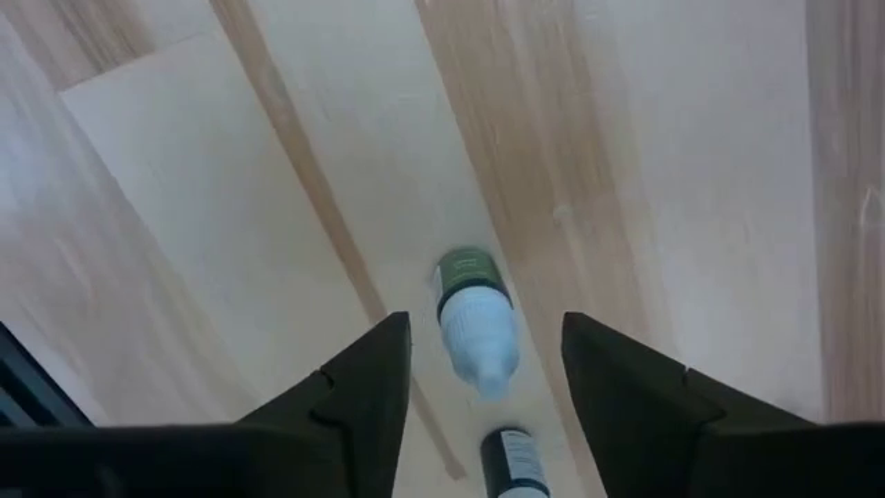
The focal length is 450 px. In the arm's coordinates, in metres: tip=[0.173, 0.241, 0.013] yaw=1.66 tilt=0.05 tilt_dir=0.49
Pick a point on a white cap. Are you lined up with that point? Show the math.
White cap: pixel (477, 320)
Going straight down, the gripper lands at: (487, 327)
Gap right in the image ≈ -0.003 m
Gap up in the image ≈ 0.004 m
Image right, in the arm's axes = (cos(yaw), sin(yaw)) = (cos(1.66), sin(1.66)) = (-0.089, 0.996)
Image up, in the arm's axes = (-sin(yaw), cos(yaw)) = (-0.996, -0.089)
Move = gap right · image right + gap up · image up = -0.003 · (-0.089, 0.996) + 0.004 · (-0.996, -0.089) = (-0.004, -0.003) m
Target = tip + move = (0.173, 0.241) + (-0.004, -0.003) = (0.169, 0.238) m
Distance to move = √((-0.004)² + (-0.003)²) = 0.005 m
Lined up (within 0.02 m)? 0.005 < 0.02, so yes
